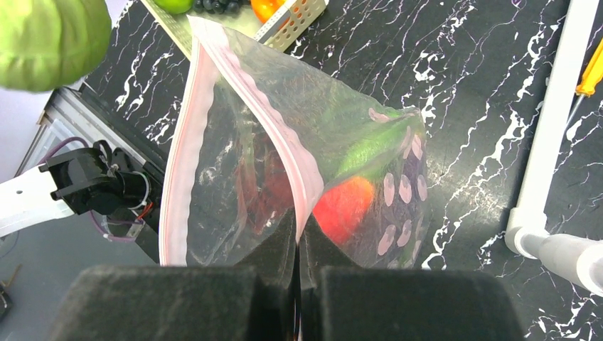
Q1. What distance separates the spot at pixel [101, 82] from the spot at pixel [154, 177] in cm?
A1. 24.9

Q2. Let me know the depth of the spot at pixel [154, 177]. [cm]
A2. 53.9

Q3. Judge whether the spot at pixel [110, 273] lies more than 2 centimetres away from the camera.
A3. yes

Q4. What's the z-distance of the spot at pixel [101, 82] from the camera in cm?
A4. 61.2

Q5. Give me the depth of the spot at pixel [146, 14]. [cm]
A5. 58.9

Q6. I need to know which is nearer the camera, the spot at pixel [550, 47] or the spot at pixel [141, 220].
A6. spot at pixel [550, 47]

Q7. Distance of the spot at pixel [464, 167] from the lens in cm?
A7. 38.3

